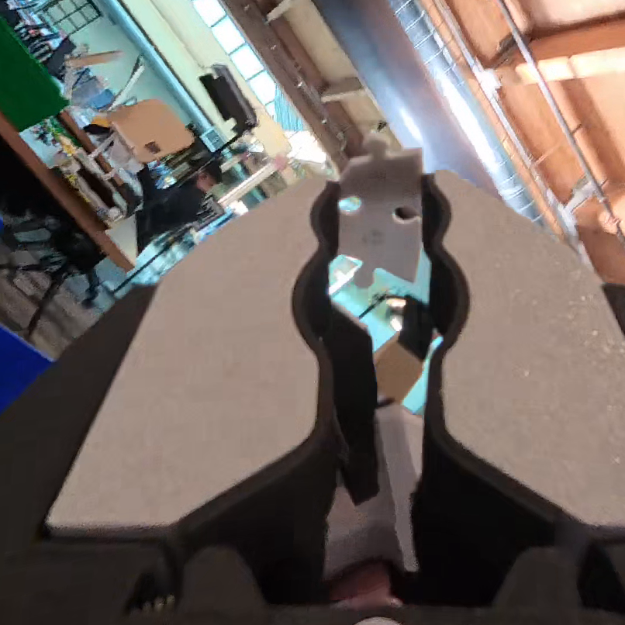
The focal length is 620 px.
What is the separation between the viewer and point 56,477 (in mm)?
74

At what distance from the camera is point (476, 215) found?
10.6 cm

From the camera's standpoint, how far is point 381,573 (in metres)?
0.20

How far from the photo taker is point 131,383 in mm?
83

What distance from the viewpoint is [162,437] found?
7.7 centimetres

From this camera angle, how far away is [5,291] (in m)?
3.13

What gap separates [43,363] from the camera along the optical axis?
45.2 centimetres

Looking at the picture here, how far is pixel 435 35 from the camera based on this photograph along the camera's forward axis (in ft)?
11.79
